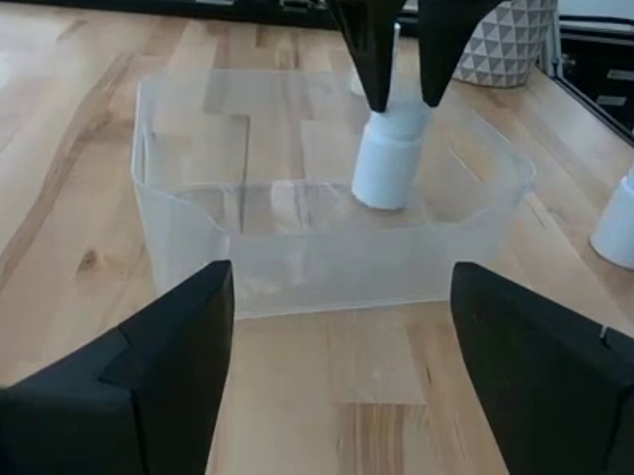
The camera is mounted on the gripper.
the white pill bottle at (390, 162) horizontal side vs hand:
right
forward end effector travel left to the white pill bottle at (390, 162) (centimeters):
23
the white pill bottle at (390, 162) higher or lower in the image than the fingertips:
higher
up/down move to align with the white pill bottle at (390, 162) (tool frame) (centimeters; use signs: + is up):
-4
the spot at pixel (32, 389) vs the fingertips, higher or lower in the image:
lower
